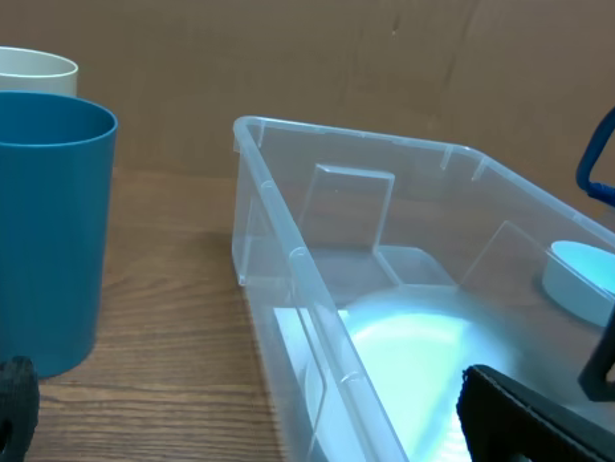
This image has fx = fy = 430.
Do I correct left or right to get aligned with the container at pixel x=396, y=234?
A) right
B) left

A)

you're the gripper. is the blue cup at pixel x=16, y=218 less than 10 cm from your fingertips?
A) Yes
B) No

B)

Along the approach direction, how far must the gripper still advance to reach the container at pixel x=396, y=234?
A) 111 cm
B) 38 cm
C) 65 cm

B)

